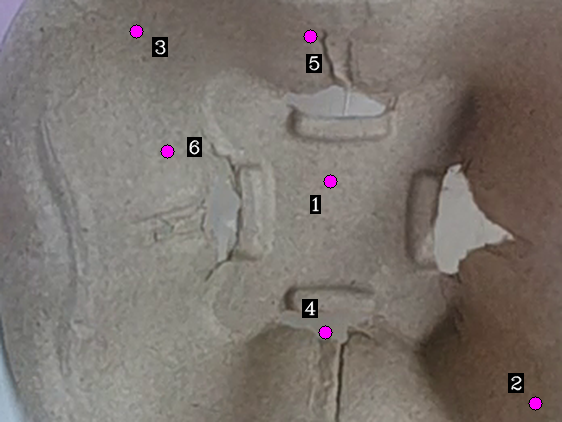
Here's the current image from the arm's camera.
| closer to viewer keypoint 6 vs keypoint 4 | Keypoint 6. |
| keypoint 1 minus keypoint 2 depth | 1.0 inches. |
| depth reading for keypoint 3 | 2.9 inches. |
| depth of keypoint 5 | 2.9 inches. |
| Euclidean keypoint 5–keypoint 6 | 1.2 inches. |
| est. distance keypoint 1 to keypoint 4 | 1.2 inches. |
